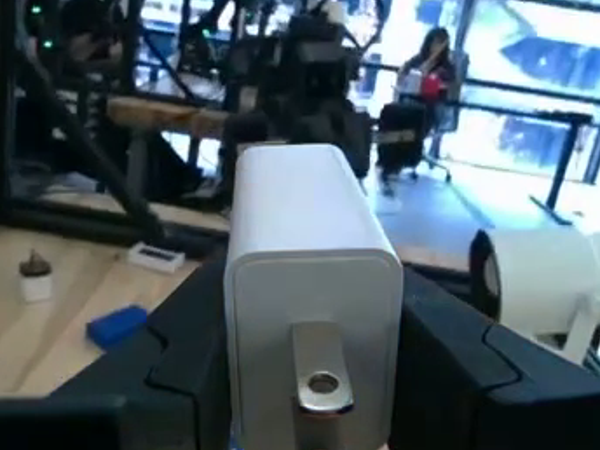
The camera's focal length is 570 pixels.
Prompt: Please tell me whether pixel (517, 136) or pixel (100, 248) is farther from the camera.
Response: pixel (517, 136)

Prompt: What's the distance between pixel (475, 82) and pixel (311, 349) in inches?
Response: 171.5

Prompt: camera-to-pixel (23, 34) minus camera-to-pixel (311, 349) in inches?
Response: 22.9

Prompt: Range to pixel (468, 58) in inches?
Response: 160.3

